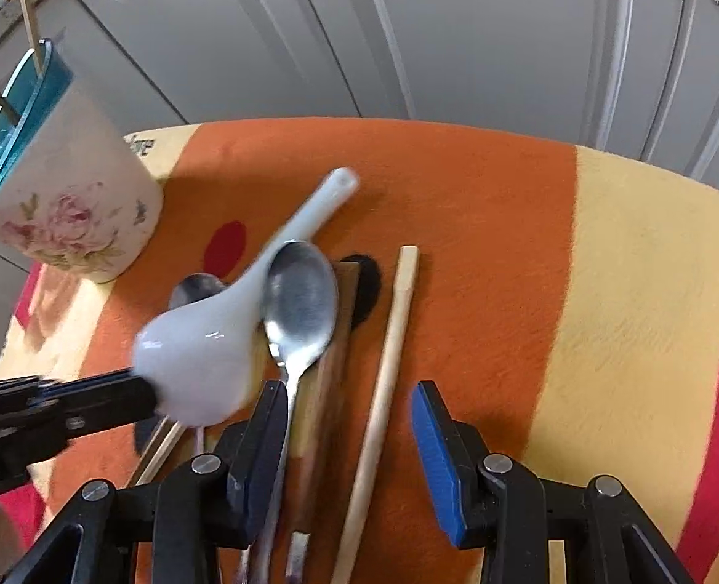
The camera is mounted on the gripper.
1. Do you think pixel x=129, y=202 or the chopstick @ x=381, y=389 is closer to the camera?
The chopstick @ x=381, y=389.
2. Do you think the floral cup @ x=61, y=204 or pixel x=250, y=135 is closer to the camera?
The floral cup @ x=61, y=204.
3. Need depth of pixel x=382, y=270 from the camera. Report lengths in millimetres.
Approximately 166 millimetres.
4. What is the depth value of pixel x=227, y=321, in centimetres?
Approximately 14.3 centimetres.
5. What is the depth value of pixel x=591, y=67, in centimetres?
Approximately 32.1 centimetres.
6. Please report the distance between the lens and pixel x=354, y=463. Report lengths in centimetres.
Approximately 13.7 centimetres.
